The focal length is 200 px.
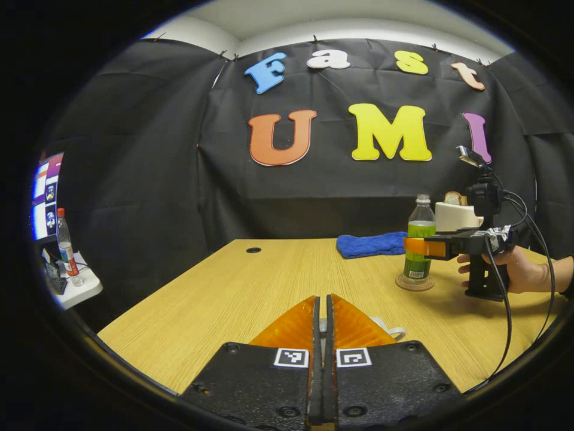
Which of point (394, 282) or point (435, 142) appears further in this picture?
point (435, 142)

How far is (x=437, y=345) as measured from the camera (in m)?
0.13

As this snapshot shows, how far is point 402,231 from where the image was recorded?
0.65 metres

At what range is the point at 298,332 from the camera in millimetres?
90

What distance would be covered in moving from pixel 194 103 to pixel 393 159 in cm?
102.8

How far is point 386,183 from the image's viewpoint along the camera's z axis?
0.65m

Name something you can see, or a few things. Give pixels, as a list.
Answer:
- small white side table (82, 291)
- white teapot (393, 331)

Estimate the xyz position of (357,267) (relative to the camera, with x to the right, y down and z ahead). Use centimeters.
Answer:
(17.7, 15.1, 44.5)

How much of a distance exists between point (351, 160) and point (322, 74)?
0.56 metres

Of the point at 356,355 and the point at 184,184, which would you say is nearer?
the point at 356,355

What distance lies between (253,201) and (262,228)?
137 mm

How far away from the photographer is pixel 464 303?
0.617 ft

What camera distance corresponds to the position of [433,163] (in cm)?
57.6

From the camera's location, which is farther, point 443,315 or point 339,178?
point 339,178

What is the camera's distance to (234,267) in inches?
19.63

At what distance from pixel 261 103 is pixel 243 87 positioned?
0.650 ft

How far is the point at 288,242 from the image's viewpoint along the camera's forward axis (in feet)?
2.39

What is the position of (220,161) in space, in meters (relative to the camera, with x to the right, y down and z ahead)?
(-0.316, -0.280, 0.818)
